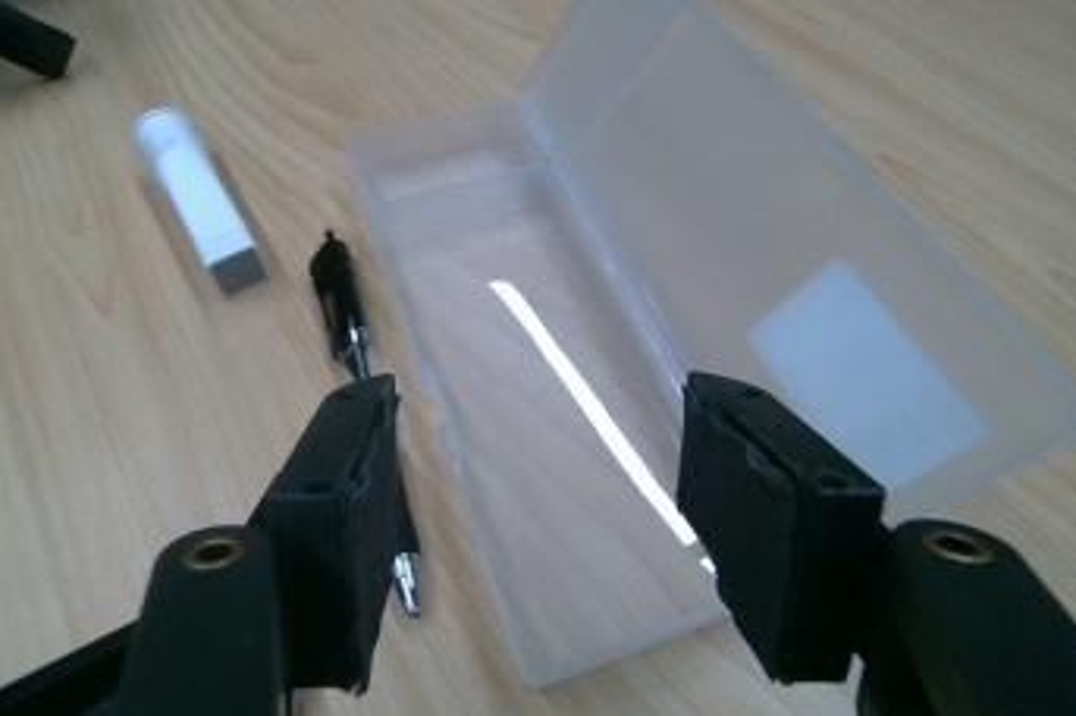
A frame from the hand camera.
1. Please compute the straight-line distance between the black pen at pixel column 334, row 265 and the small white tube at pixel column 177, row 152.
82mm
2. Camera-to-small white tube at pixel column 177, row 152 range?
264mm
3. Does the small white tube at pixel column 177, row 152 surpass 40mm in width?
No
